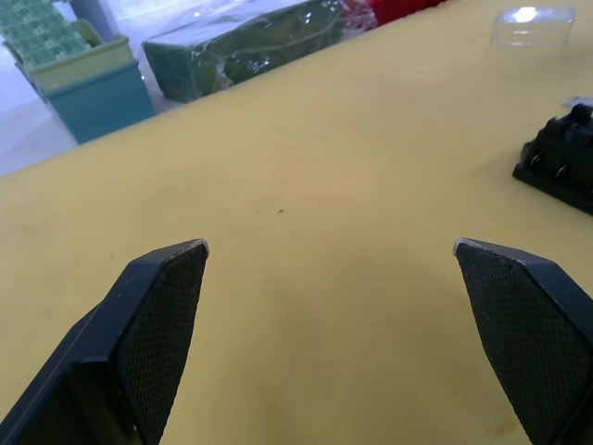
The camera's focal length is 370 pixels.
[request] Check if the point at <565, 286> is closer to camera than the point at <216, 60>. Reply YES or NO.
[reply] YES
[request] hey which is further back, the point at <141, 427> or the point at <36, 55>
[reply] the point at <36, 55>
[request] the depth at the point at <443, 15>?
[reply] about 0.487 m
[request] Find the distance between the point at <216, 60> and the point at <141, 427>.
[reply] about 0.393 m
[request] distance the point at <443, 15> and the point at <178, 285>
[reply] about 0.540 m
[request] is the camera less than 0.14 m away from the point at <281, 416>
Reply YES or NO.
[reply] YES
